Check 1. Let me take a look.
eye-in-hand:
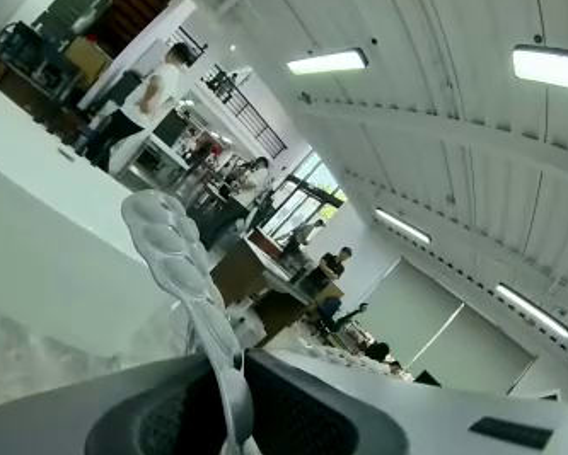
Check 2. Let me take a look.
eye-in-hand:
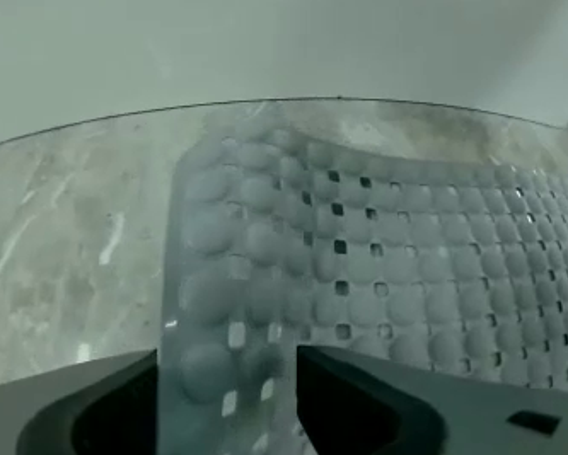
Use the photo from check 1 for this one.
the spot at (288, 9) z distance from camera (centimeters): 229
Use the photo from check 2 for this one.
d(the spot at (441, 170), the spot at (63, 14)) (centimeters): 36
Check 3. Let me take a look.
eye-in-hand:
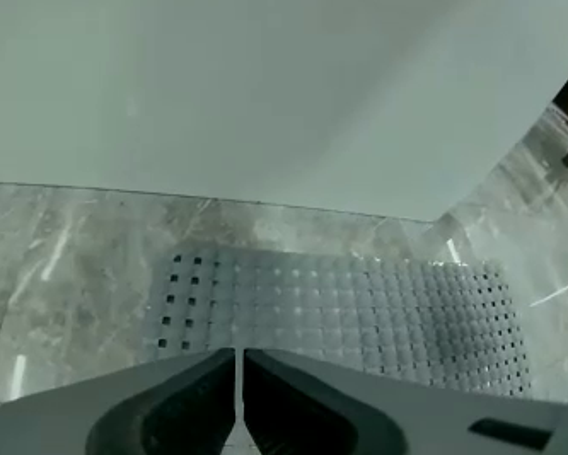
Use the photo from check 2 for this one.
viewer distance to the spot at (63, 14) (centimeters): 13
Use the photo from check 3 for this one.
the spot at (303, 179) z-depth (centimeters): 37
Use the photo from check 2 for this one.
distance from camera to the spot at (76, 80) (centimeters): 19
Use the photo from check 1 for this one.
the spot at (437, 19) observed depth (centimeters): 140
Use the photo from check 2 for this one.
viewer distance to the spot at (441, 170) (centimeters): 21
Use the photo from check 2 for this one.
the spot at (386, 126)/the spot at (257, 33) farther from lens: spot at (386, 126)
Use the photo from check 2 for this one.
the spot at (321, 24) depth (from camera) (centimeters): 18
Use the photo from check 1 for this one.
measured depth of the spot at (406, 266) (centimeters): 542
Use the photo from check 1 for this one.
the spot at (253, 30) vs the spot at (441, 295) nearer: spot at (253, 30)
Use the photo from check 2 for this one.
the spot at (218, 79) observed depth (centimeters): 22
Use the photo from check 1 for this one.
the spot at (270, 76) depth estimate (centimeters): 370
